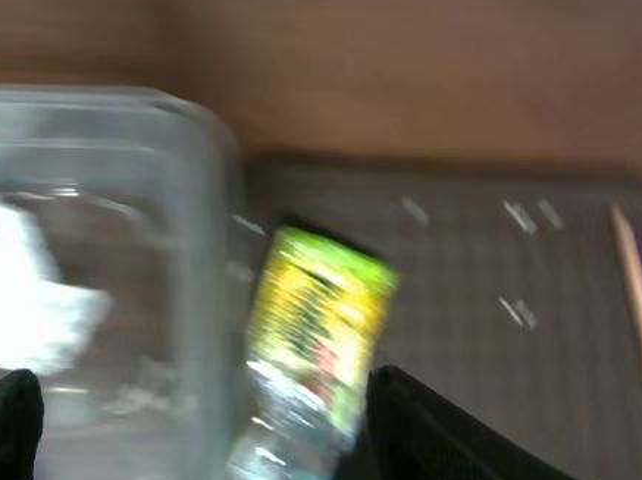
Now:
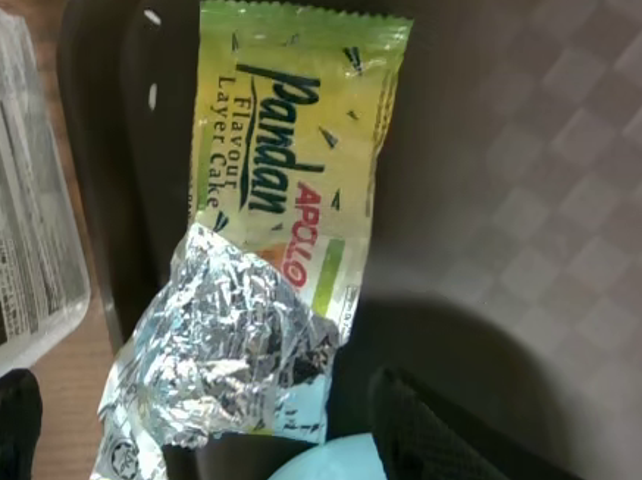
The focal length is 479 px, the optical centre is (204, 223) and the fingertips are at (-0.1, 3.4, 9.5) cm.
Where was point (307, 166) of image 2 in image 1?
[329, 336]
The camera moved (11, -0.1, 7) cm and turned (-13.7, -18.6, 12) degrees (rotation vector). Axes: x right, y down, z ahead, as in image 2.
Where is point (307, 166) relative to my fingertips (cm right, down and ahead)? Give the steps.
Match in image 1: (329, 336)
Lens distortion: small
Without the rotation = (329, 336) rotated by (13.7, 18.6, -12) degrees = (524, 178)
Shift in x = 524 - 307 = 217 px
Pixels from centre = 524 - 204 = 320 px
Depth = (focal length * move right - pixels from centre * move ahead) / shift = (479 * 11 - 320 * 7) / 217 = (5269 - 2240) / 217 = 3029 / 217 = 14.0 cm
Right of the camera = (x - centre x) * depth / focal length = (307 - 204) * 14.0 / 479 = 3.0 cm
Down from the camera = (y - centre y) * depth / focal length = (166 - 223) * 14.0 / 479 = -1.7 cm
Offset = (right, down, depth) - fingertips = (3.0, -1.7, 14.0) - (-0.1, 3.4, 9.5) = (3.1, -5.1, 4.5) cm
Between the fingers? no
